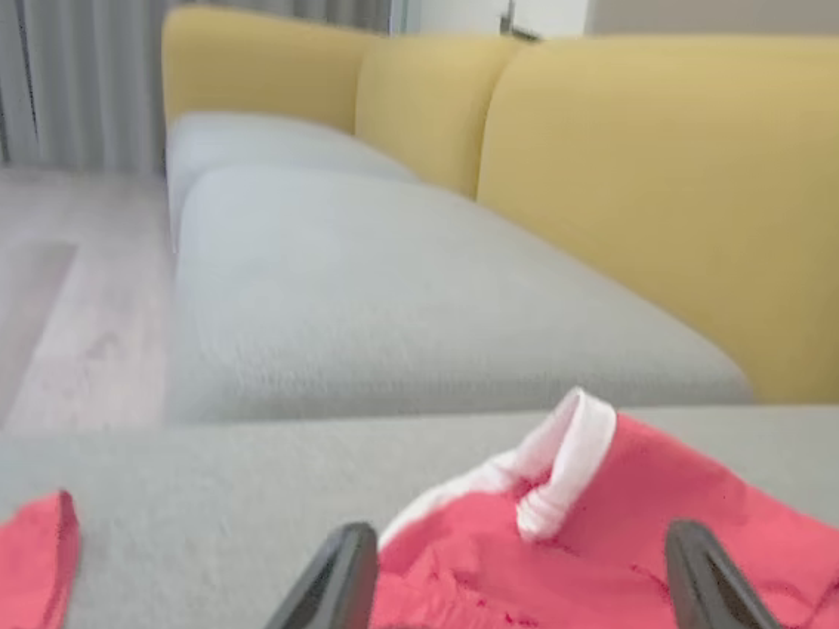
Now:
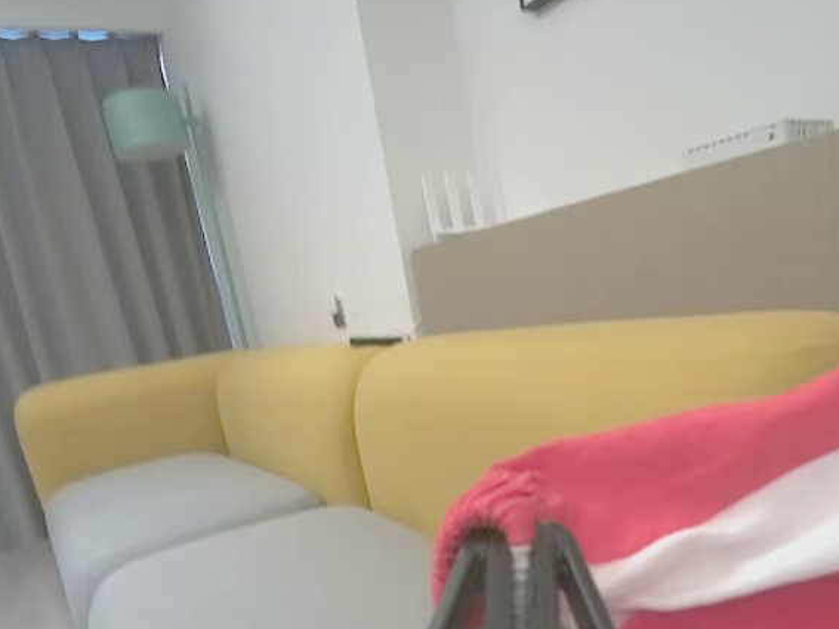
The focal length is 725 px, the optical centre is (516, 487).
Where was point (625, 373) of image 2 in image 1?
[791, 68]
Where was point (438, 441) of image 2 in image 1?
[567, 135]
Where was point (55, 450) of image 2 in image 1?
[192, 78]
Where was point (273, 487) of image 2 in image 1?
[387, 166]
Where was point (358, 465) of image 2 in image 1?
[477, 156]
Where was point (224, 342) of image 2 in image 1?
[382, 37]
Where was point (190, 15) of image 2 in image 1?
out of view
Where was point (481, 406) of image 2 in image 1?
[625, 96]
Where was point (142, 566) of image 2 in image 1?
[247, 168]
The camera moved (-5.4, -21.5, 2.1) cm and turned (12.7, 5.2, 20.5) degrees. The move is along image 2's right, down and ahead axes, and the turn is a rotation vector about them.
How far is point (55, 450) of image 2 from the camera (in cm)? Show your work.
In image 1: (192, 78)
Lens distortion: too large to triangulate
Depth by eye ≈ 239.9 cm
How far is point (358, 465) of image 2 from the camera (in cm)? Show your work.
In image 1: (477, 156)
Lens distortion: small
Without the rotation = (477, 156) rotated by (-12.7, -5.2, -20.5) degrees = (336, 372)
Disparity in y = 372 - 465 = -93 px
Pixels from centre = 372 - 487 = -115 px
Depth = (focal length * move down - pixels from centre * move ahead) / disparity = (725 * (-21.5) - (-115) * 2.1) / (-93) = (-15587.5 - (-241.5)) / (-93) = -15346 / (-93) = 165.0 cm
